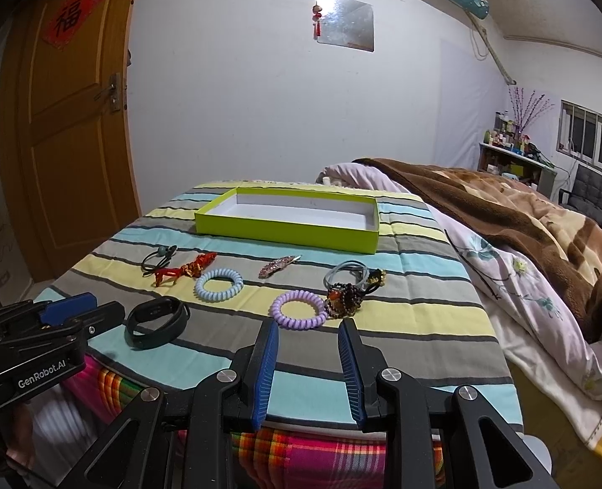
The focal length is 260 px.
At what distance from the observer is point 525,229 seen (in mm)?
529

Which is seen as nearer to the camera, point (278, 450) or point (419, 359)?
point (278, 450)

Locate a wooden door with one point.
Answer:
(70, 140)

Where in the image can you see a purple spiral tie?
(298,310)

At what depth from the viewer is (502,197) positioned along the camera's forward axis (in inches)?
30.20

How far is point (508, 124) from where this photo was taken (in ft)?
5.638

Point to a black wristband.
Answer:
(158,322)

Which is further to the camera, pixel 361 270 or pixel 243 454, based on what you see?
pixel 361 270

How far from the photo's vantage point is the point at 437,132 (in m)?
1.678

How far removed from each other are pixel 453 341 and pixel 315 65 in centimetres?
155.0

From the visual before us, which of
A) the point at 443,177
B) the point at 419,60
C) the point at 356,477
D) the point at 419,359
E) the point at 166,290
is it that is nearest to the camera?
the point at 356,477

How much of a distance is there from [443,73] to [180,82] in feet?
6.022

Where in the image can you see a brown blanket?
(538, 232)

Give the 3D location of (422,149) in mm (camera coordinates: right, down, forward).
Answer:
(908, -737, 1705)

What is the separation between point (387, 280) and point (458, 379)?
0.146 meters

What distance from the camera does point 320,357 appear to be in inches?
7.49

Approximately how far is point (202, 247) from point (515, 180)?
1.809m

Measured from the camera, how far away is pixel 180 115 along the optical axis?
1.173 meters

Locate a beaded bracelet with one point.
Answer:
(345, 299)

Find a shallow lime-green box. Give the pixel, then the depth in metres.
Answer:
(283, 230), 0.348 metres

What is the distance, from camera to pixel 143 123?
3.677 ft

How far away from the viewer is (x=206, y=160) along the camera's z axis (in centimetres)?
133.7

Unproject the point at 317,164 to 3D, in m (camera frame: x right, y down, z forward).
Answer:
(0.098, -0.498, 1.540)
